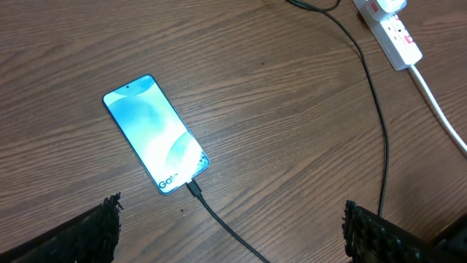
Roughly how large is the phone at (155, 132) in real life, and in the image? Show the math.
Actual size: about 15.7 cm
Endpoints: (124, 86), (188, 181)
Size in pixels = sqrt((188 - 124)^2 + (181 - 86)^2) = 115 px
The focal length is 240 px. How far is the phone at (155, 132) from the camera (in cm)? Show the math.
Depth = focal length * actual size / size in pixels = 240 * 15.7 / 115 = 32.8 cm
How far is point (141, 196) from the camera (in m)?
0.302
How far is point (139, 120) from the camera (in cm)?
31.8
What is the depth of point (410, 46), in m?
0.462
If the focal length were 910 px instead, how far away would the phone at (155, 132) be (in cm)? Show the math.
Depth = focal length * actual size / size in pixels = 910 * 15.7 / 115 = 124.2 cm
